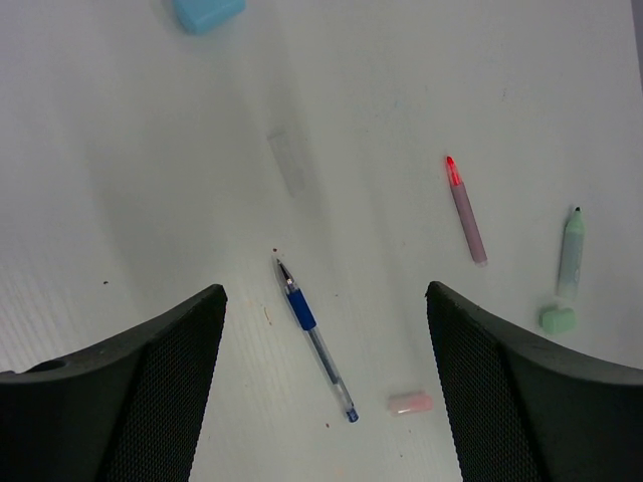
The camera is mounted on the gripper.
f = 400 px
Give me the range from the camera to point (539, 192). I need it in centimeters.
Roughly 41.1 cm from the viewpoint.
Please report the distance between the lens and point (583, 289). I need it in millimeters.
Around 454 mm.
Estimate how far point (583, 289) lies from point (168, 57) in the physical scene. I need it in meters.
I'd say 0.480 m.
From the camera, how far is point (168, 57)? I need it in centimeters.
23.4 cm.
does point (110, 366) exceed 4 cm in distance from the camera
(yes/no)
yes
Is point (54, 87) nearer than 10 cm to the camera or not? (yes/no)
no
